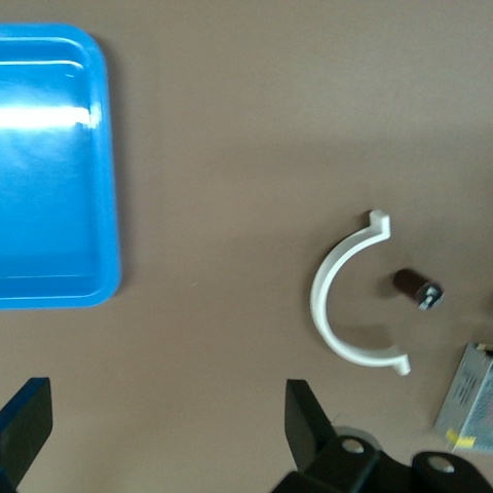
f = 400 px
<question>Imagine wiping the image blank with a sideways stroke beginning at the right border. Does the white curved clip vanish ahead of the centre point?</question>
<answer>yes</answer>
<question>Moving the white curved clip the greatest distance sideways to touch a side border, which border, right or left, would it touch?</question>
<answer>left</answer>
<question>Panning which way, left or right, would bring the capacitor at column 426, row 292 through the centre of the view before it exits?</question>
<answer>right</answer>
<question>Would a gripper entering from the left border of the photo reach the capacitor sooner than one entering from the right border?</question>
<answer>no</answer>
